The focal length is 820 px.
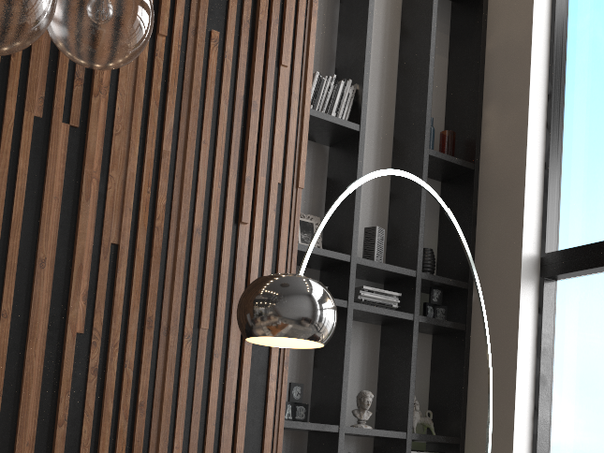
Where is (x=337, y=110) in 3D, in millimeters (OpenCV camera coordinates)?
(217, -688, 5180)

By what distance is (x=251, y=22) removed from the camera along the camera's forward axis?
472 cm

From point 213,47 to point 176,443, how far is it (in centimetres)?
208

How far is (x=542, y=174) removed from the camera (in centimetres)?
536

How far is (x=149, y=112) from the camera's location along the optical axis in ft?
14.0

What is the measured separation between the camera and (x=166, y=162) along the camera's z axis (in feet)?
13.9

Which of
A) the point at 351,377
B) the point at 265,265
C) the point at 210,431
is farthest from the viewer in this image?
the point at 351,377

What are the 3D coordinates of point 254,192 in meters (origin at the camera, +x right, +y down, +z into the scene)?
(-0.26, -0.18, 4.51)

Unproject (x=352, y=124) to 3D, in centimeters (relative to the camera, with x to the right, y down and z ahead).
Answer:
(31, -61, 515)

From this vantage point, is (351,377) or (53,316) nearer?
(53,316)

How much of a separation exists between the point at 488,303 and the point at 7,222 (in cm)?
299

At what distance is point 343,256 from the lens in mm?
4928

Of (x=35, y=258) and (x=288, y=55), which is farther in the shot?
(x=288, y=55)

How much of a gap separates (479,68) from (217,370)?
2.95 metres

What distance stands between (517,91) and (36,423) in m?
3.66

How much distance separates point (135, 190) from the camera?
4146mm

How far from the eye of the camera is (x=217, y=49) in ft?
14.9

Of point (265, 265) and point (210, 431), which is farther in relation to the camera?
point (265, 265)

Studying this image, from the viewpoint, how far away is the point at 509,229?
527 cm

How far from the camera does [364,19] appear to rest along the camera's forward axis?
540 centimetres

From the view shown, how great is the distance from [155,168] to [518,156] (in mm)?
2406

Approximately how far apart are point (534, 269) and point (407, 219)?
0.86 meters

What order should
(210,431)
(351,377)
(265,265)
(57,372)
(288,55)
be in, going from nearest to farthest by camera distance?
(57,372), (210,431), (265,265), (288,55), (351,377)
